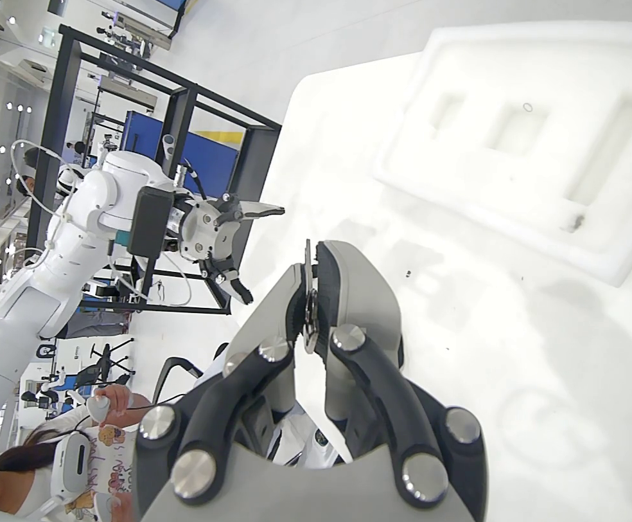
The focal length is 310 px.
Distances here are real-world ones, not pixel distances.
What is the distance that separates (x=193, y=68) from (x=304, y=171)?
3.906m

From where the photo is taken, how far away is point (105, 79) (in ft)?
13.575

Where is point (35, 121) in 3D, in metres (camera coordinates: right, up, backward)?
(-3.956, 1.960, -4.140)

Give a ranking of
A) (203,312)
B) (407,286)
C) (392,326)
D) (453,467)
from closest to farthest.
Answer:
(453,467)
(392,326)
(407,286)
(203,312)

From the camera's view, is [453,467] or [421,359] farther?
[421,359]

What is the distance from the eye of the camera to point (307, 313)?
0.118 m

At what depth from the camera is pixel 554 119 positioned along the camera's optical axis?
10.54 inches

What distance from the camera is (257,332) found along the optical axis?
9.6 cm

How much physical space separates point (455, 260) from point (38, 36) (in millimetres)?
6121

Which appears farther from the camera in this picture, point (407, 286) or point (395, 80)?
point (395, 80)

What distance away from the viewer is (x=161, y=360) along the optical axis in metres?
2.801

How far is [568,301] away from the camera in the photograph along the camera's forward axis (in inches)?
10.49

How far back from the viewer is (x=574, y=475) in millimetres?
240

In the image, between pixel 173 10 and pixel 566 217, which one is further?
pixel 173 10

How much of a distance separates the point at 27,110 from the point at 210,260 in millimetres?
5710

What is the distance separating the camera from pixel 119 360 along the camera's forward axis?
3.408m

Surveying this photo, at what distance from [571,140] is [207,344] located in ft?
7.345

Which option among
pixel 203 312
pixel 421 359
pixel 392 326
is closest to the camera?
pixel 392 326

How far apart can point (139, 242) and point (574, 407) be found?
43.1 centimetres

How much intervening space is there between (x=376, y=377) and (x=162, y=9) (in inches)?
231.52

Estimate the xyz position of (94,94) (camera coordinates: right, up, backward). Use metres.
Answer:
(-3.105, 2.328, -4.164)

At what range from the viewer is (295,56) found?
183.6cm

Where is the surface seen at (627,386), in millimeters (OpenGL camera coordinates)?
(252, -102, -223)
